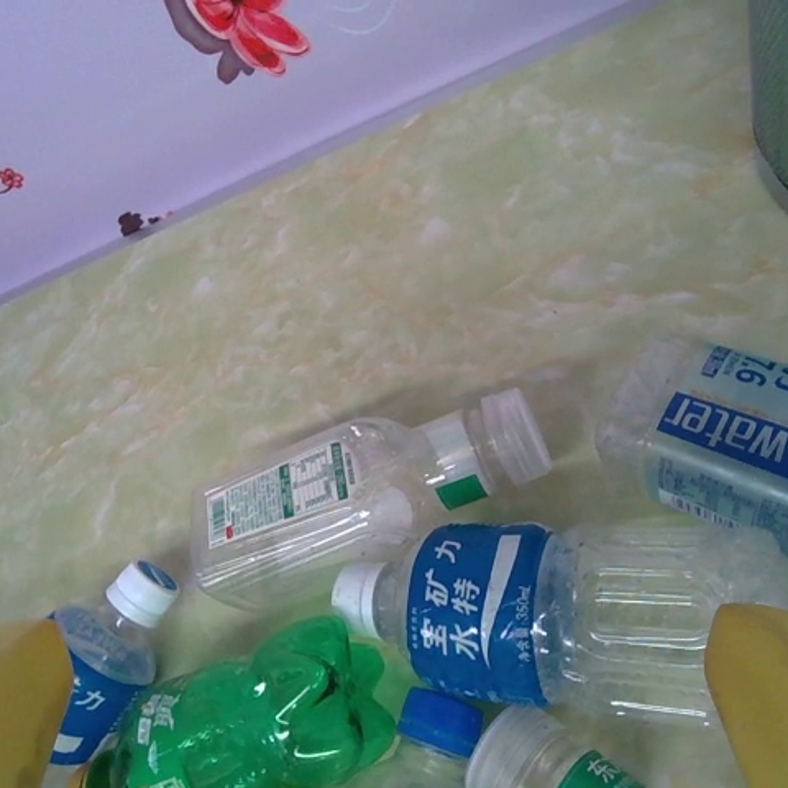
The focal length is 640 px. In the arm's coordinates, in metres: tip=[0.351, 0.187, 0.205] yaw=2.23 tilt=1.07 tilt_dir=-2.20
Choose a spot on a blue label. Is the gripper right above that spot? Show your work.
Blue label: pixel (473, 583)
Spot straight below the gripper: (618, 733)
Gap right in the picture ~ -0.027 m
Gap up in the picture ~ 0.044 m
Picture right, in the arm's axes = (cos(yaw), sin(yaw)) = (cos(2.23), sin(2.23)) = (-0.612, 0.790)
Picture up, in the arm's axes = (-sin(yaw), cos(yaw)) = (-0.790, -0.612)
Move = gap right * picture right + gap up * picture up = -0.027 * (-0.612, 0.790) + 0.044 * (-0.790, -0.612) = (-0.018, -0.048) m
Target = tip + move = (0.351, 0.187) + (-0.018, -0.048) = (0.333, 0.139) m
Distance to move = sqrt((-0.018)**2 + (-0.048)**2) = 0.051 m
Lined up (within 0.02 m)? 0.051 >= 0.02, so no
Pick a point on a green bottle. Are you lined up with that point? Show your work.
Green bottle: pixel (288, 714)
Spot straight below the gripper: (618, 733)
Gap right in the picture ~ -0.104 m
Gap up in the picture ~ 0.007 m
Picture right, in the arm's axes = (cos(yaw), sin(yaw)) = (cos(2.23), sin(2.23)) = (-0.612, 0.790)
Picture up, in the arm's axes = (-sin(yaw), cos(yaw)) = (-0.790, -0.612)
Move = gap right * picture right + gap up * picture up = -0.104 * (-0.612, 0.790) + 0.007 * (-0.790, -0.612) = (0.058, -0.086) m
Target = tip + move = (0.351, 0.187) + (0.058, -0.086) = (0.409, 0.101) m
Distance to move = sqrt(0.058**2 + (-0.086)**2) = 0.104 m
Lined up (within 0.02 m)? 0.104 >= 0.02, so no
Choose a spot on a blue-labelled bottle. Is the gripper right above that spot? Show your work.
Blue-labelled bottle: pixel (104, 631)
Spot straight below the gripper: (618, 733)
Gap right in the picture ~ -0.217 m
Gap up in the picture ~ 0.050 m
Picture right, in the arm's axes = (cos(yaw), sin(yaw)) = (cos(2.23), sin(2.23)) = (-0.612, 0.790)
Picture up, in the arm's axes = (-sin(yaw), cos(yaw)) = (-0.790, -0.612)
Move = gap right * picture right + gap up * picture up = -0.217 * (-0.612, 0.790) + 0.050 * (-0.790, -0.612) = (0.093, -0.202) m
Target = tip + move = (0.351, 0.187) + (0.093, -0.202) = (0.444, -0.015) m
Distance to move = sqrt(0.093**2 + (-0.202)**2) = 0.222 m
Lined up (within 0.02 m)? 0.222 >= 0.02, so no
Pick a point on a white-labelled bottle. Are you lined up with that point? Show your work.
White-labelled bottle: pixel (360, 488)
Spot straight below the gripper: (618, 733)
Gap right in the picture ~ -0.074 m
Gap up in the picture ~ 0.091 m
Picture right, in the arm's axes = (cos(yaw), sin(yaw)) = (cos(2.23), sin(2.23)) = (-0.612, 0.790)
Picture up, in the arm's axes = (-sin(yaw), cos(yaw)) = (-0.790, -0.612)
Move = gap right * picture right + gap up * picture up = -0.074 * (-0.612, 0.790) + 0.091 * (-0.790, -0.612) = (-0.027, -0.114) m
Target = tip + move = (0.351, 0.187) + (-0.027, -0.114) = (0.324, 0.073) m
Distance to move = sqrt((-0.027)**2 + (-0.114)**2) = 0.117 m
Lined up (within 0.02 m)? 0.117 >= 0.02, so no
